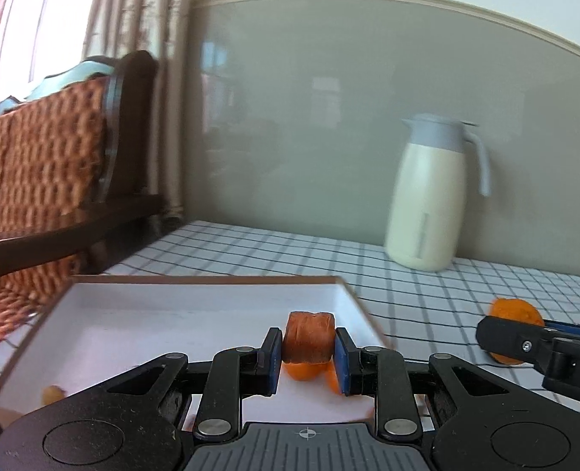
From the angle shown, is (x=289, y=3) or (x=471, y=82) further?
(x=289, y=3)

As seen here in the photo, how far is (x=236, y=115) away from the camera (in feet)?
2.221

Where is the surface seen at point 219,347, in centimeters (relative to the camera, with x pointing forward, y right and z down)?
(30.1, -7.3, 11.1)

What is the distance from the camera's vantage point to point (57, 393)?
182 mm

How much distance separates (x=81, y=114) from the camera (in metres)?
0.558

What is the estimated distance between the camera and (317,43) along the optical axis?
0.594 m

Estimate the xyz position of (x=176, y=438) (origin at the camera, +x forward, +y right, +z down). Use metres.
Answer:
(0.052, -0.024, 0.041)

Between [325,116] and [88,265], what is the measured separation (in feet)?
1.928

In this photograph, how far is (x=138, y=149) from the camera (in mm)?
646

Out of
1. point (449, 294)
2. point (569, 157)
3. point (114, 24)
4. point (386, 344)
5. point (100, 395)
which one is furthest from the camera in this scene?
point (114, 24)

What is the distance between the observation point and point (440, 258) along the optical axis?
51.7cm

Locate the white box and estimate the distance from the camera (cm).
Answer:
(206, 306), 35.9 cm

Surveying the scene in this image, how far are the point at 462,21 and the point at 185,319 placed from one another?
30.21 inches

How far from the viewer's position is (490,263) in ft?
1.901

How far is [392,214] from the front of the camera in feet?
1.823

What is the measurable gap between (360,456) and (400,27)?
0.727m

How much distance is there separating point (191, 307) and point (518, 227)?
677 millimetres

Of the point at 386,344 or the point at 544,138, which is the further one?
the point at 544,138
